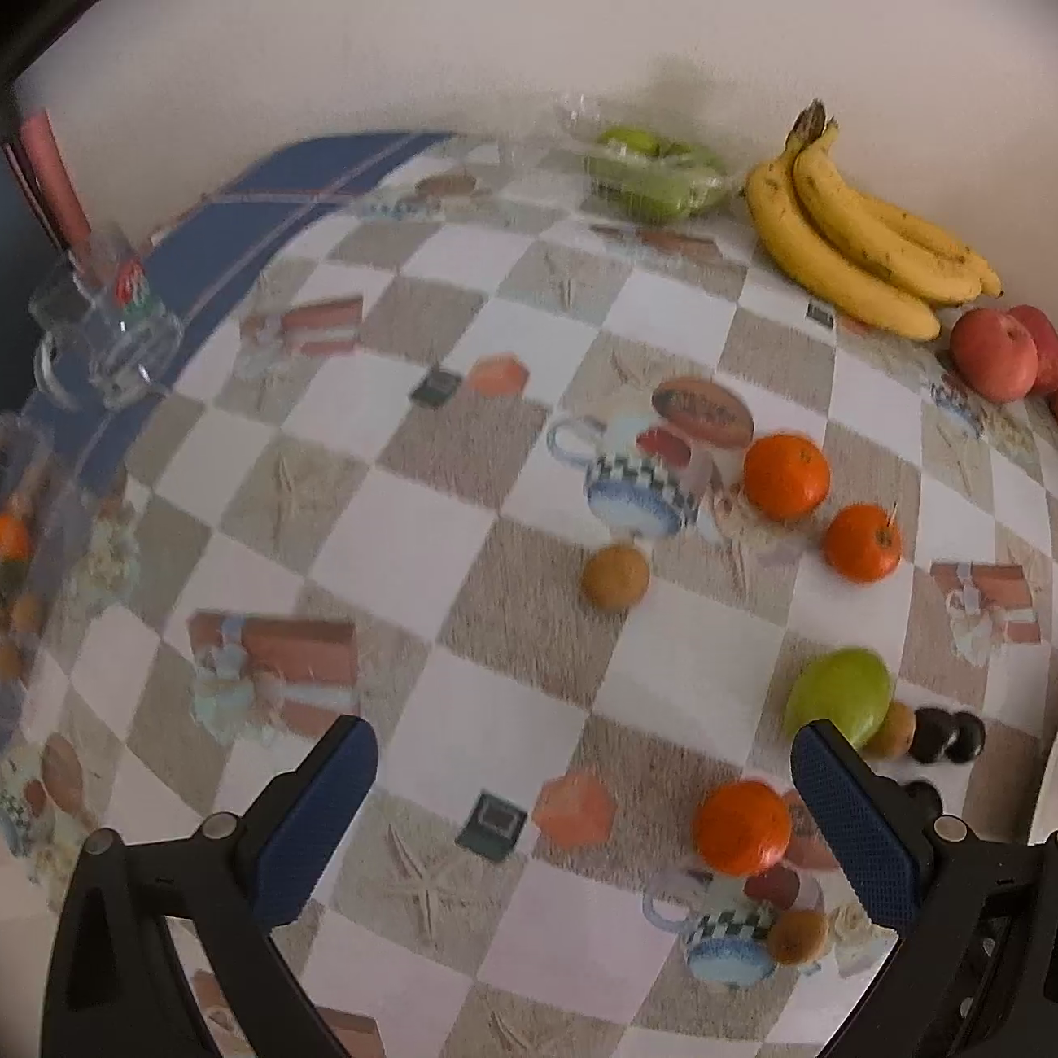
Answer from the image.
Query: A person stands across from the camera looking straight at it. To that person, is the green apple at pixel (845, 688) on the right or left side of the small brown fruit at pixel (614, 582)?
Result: left
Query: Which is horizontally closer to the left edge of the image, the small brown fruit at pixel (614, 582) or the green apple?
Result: the small brown fruit
